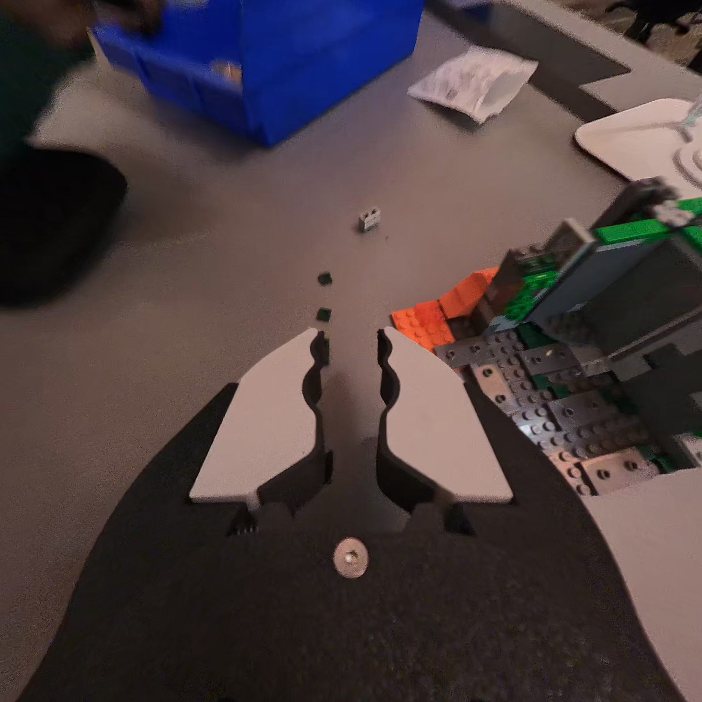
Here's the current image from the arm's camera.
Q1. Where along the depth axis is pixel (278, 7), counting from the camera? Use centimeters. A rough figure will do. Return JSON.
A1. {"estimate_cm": 20}

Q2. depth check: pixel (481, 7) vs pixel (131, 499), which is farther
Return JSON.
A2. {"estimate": "pixel (481, 7)"}

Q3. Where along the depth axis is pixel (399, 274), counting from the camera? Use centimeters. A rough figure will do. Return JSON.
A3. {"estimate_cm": 21}

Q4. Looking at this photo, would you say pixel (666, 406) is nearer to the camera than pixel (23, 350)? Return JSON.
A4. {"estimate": true}

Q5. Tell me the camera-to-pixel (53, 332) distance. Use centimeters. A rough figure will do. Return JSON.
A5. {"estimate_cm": 19}

